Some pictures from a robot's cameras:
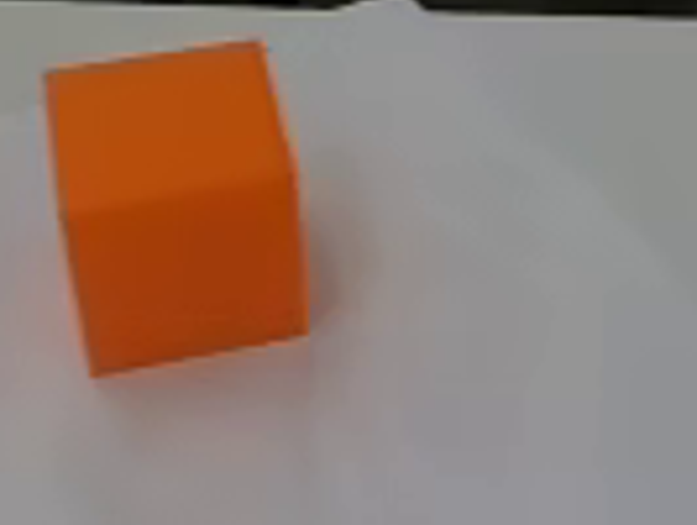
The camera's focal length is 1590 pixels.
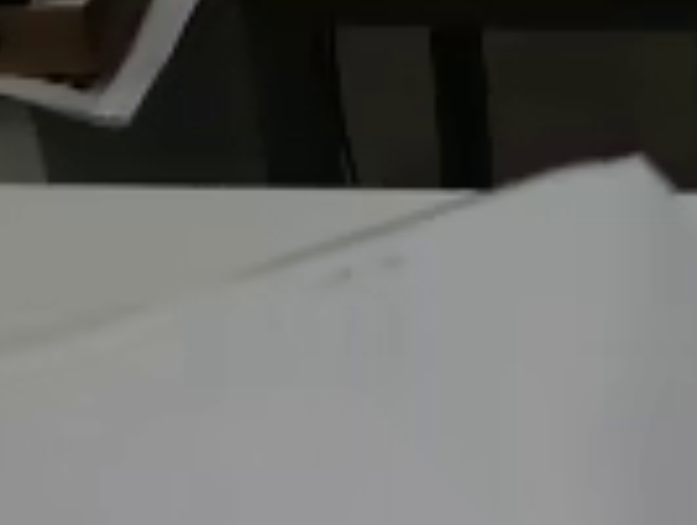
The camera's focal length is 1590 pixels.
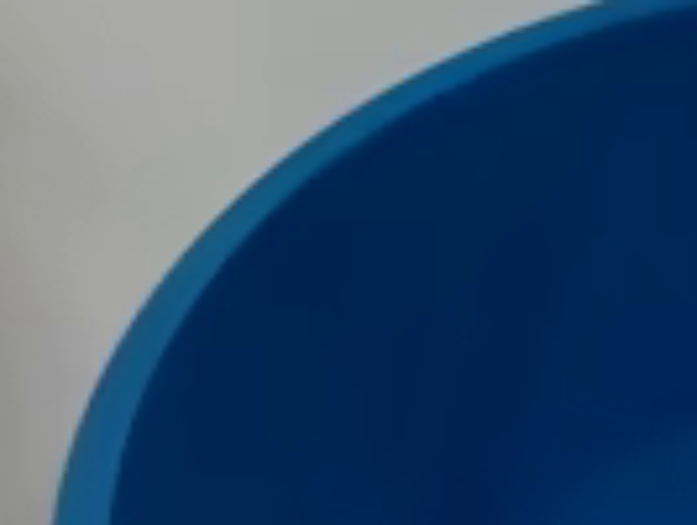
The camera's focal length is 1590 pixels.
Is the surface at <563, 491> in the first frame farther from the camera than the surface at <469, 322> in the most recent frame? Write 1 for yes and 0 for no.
1
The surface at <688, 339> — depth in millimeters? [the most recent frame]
248 mm
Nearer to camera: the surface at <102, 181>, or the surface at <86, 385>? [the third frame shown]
The surface at <86, 385>
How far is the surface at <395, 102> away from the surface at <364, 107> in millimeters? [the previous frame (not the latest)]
47 mm
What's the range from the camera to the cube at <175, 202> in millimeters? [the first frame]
337 mm
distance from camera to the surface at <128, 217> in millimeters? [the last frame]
395 mm
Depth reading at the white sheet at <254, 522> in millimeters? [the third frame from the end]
329 mm
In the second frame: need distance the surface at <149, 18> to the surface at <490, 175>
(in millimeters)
569 mm
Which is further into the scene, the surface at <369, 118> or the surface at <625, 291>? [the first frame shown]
The surface at <369, 118>
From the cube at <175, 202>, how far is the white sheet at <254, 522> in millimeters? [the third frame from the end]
69 mm
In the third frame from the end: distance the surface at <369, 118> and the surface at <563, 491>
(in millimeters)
136 mm
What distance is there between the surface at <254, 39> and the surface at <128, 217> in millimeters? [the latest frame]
76 mm
